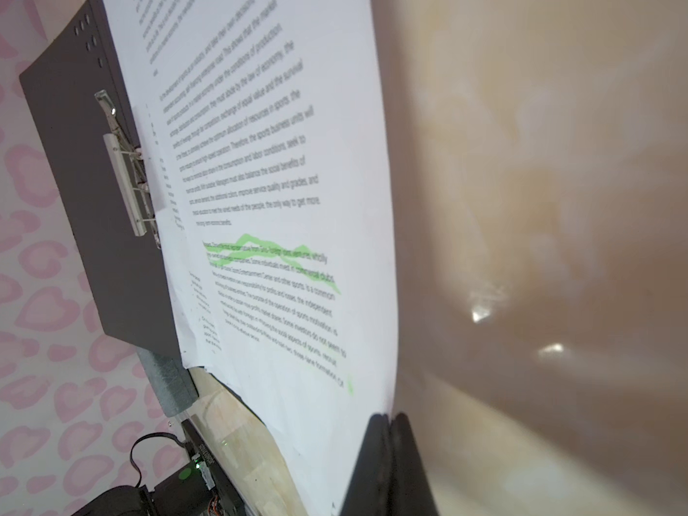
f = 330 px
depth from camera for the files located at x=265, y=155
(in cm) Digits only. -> 12.9
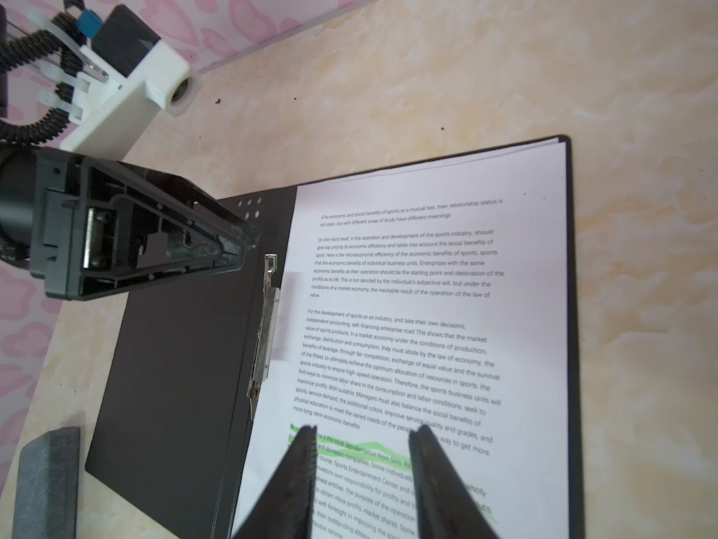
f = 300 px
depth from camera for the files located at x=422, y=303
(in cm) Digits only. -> 20.9
